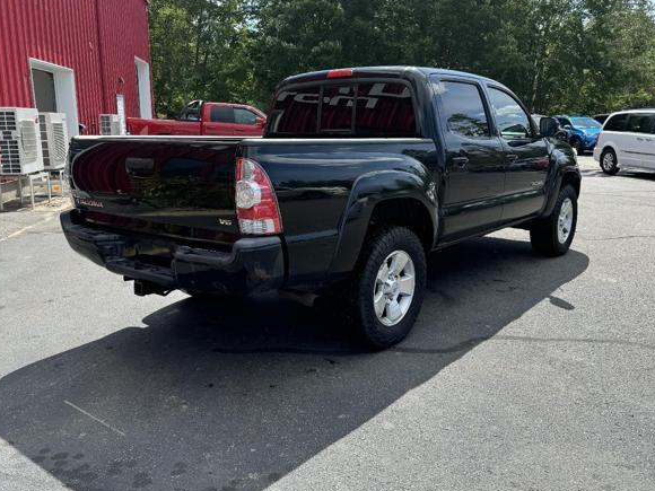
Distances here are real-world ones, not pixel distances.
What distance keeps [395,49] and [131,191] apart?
25.2 m

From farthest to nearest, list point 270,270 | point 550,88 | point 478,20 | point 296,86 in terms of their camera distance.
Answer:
point 550,88
point 478,20
point 296,86
point 270,270

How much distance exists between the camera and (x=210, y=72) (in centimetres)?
3848

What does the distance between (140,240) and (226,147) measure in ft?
3.12

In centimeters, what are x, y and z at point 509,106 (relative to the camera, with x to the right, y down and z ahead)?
(172, -131, 570)

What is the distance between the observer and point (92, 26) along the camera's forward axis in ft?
52.2

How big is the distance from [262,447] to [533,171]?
13.4 ft

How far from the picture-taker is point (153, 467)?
275cm

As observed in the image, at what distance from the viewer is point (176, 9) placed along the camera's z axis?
1467 inches

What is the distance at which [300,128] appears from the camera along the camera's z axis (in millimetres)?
5214

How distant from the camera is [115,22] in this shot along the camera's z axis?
728 inches

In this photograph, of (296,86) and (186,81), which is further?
(186,81)

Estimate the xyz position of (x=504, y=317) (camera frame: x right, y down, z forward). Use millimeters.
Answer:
(1368, 559, 4692)

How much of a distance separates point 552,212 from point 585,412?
3.47 meters

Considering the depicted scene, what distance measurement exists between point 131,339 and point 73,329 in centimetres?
57

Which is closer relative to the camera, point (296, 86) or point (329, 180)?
point (329, 180)

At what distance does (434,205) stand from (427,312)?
956 millimetres

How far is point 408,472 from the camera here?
2.71 m

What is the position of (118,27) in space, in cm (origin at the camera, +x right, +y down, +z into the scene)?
(-648, -675, 1886)

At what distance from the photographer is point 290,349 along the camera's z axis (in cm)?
407

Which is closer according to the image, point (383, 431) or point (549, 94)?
point (383, 431)

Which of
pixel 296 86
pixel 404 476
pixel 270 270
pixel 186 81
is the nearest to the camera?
pixel 404 476

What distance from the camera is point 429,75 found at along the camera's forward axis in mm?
4571
